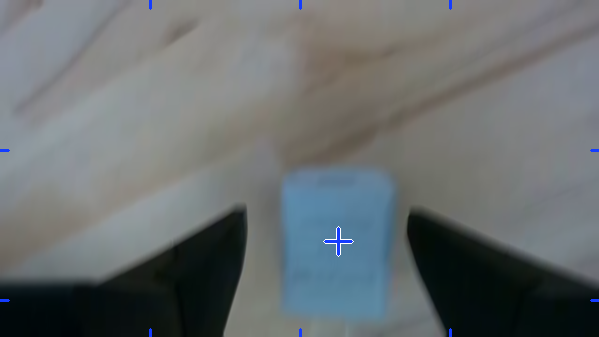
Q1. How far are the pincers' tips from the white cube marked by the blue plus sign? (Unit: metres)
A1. 0.016 m.

